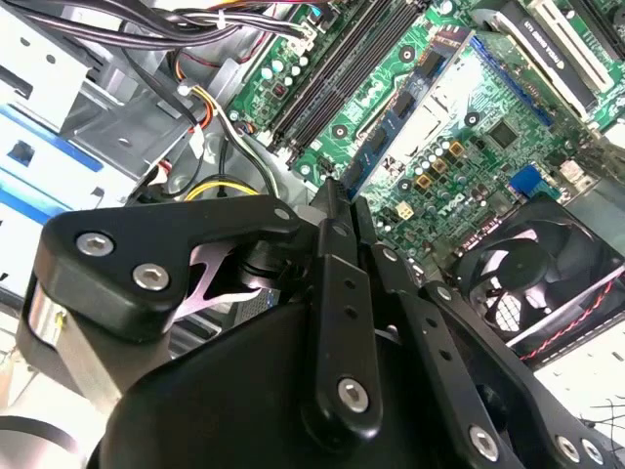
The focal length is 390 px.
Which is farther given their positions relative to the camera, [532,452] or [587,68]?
[587,68]

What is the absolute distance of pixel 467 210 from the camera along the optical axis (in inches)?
13.75

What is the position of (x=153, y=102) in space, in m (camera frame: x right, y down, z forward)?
(-0.102, -0.084, 0.248)

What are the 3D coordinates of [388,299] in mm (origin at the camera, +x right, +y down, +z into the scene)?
(21, 18, 104)

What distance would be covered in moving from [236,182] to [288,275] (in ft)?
0.689

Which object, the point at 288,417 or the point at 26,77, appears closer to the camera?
the point at 288,417

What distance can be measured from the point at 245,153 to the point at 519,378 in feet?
0.886

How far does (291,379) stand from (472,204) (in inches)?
12.51

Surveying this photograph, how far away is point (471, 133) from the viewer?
0.313 metres

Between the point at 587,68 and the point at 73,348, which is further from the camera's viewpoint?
the point at 587,68

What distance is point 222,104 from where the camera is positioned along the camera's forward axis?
0.306 m

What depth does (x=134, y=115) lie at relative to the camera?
22.0 cm

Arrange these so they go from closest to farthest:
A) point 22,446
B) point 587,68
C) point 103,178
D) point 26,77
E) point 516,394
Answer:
point 516,394, point 26,77, point 103,178, point 587,68, point 22,446

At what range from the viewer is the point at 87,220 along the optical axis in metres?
0.076

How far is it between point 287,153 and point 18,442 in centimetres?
37.6

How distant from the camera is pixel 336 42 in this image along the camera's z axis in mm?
273

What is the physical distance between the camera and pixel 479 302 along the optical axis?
0.284m

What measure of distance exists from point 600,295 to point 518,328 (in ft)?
0.161

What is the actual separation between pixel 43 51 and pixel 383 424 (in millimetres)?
176

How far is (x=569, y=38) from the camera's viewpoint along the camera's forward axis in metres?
0.266

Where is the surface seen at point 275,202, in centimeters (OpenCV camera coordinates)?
(-1.1, -0.9, 11.9)

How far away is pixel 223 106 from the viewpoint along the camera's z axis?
0.306 m

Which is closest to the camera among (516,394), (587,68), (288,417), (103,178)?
(288,417)
